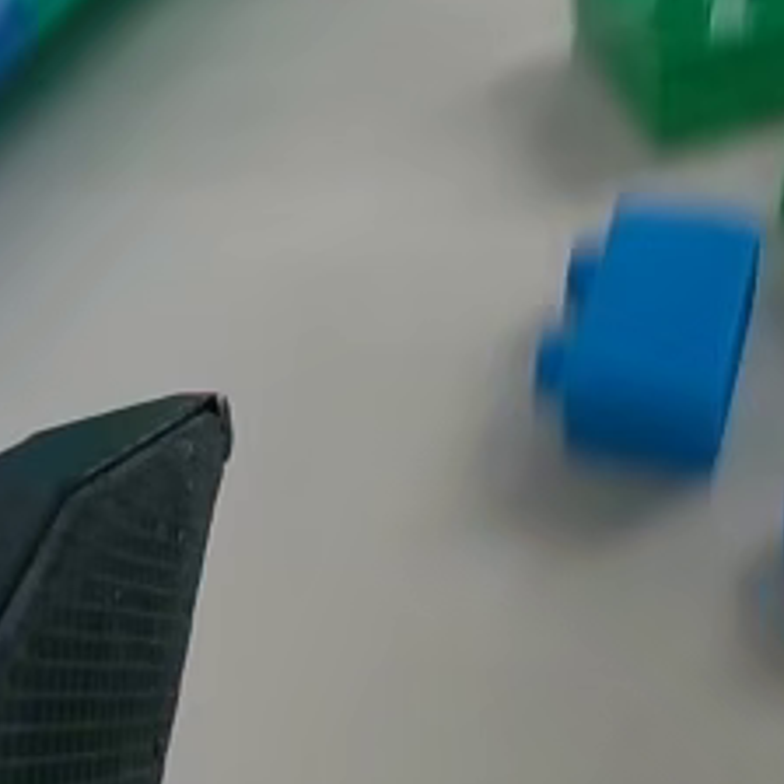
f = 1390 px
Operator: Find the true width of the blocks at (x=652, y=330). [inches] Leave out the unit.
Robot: 1.0
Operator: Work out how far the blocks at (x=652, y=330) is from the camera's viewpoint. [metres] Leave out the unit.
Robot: 0.172
